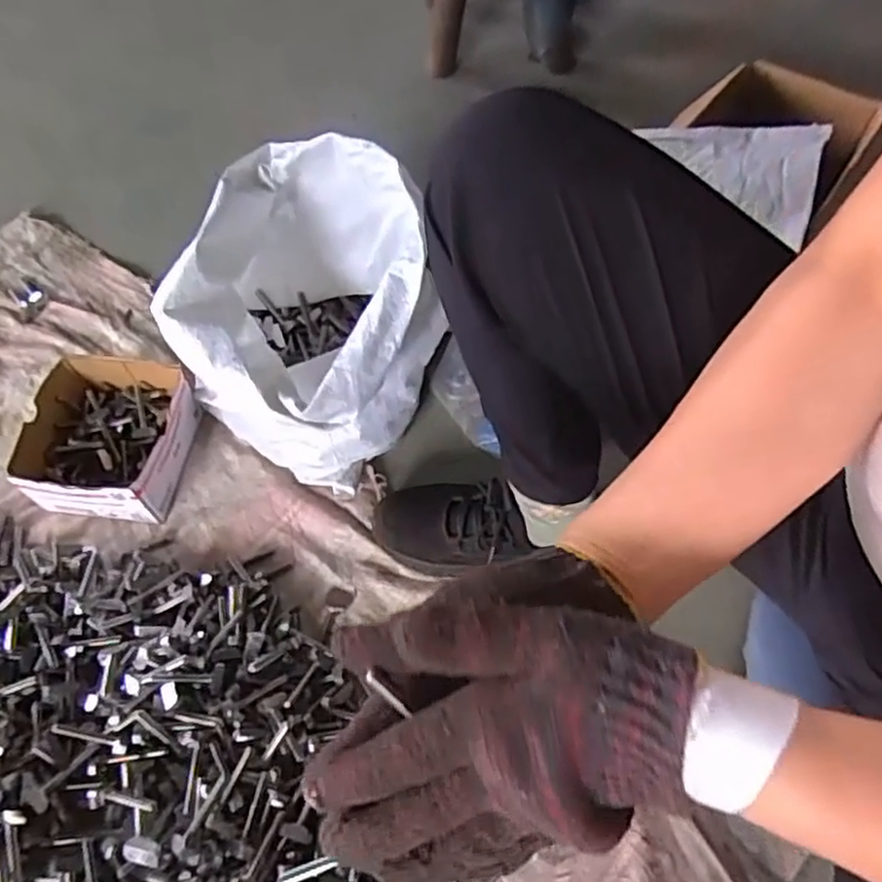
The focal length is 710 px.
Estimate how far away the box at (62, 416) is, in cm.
72.8
